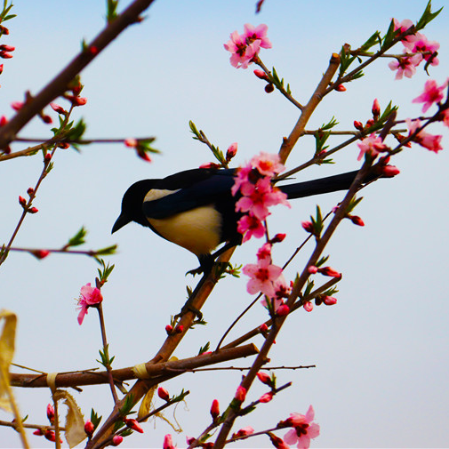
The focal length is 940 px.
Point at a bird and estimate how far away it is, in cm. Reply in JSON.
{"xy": [205, 208], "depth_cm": 151.1}
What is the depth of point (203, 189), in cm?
152.9
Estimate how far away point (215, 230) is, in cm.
149.7
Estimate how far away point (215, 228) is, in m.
1.497
